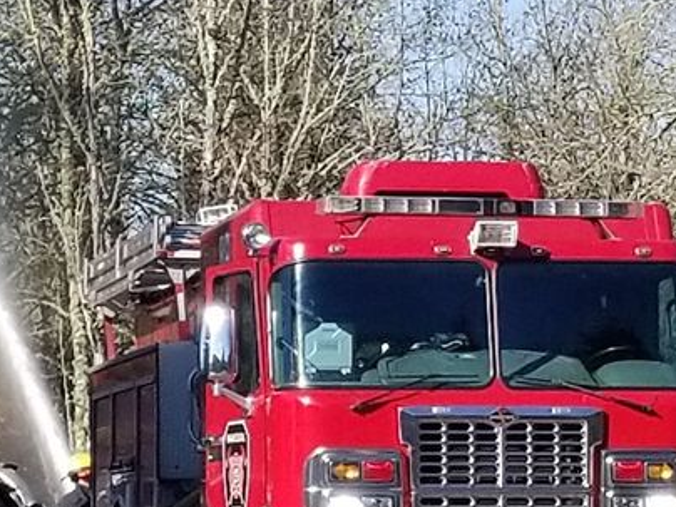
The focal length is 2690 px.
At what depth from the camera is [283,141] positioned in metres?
44.4

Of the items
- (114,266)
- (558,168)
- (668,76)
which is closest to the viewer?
(114,266)

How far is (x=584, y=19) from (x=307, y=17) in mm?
5668

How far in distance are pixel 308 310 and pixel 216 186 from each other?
27.9 meters

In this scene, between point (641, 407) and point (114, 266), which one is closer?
point (641, 407)

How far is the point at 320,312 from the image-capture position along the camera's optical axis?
15.5m

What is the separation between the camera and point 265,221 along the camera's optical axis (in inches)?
623

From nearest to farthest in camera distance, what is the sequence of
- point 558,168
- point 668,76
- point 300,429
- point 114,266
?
point 300,429 < point 114,266 < point 668,76 < point 558,168

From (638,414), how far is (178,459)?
16.3 ft

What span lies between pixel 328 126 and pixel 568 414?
2952 cm

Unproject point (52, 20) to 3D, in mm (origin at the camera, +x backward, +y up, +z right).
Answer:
(-43110, 3728, -4572)

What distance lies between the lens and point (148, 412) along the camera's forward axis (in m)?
20.5

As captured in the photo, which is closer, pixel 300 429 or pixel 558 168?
pixel 300 429

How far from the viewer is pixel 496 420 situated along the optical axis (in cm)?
1519

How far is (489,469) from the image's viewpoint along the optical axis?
15147 mm

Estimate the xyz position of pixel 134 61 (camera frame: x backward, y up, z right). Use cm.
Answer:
(-4454, 319, -337)

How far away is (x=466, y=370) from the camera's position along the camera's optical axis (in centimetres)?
1535

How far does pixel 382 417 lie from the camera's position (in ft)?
49.7

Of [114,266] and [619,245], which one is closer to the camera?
[619,245]

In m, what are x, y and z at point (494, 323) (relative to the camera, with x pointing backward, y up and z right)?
(-15.52, -0.41, 0.90)

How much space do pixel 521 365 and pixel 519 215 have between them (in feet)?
3.54

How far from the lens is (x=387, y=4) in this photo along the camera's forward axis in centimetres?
4702

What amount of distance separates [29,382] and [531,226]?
17.8 m
